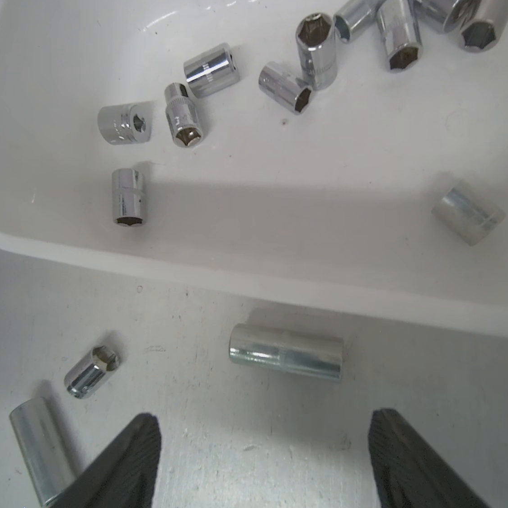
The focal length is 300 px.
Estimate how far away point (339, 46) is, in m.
0.152
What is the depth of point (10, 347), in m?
0.181
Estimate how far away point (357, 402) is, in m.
0.124
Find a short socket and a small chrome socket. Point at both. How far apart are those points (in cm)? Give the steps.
Short socket: pixel (315, 32), depth ≈ 13.6 cm
Small chrome socket: pixel (357, 15), depth ≈ 14.3 cm
Gap in the image plane ≈ 2.5 cm
Depth gap = 14.3 − 13.6 = 0.7 cm
Distance = √(gap in the image plane² + depth gap²) = √(2.5² + 0.7²) = 2.6 cm
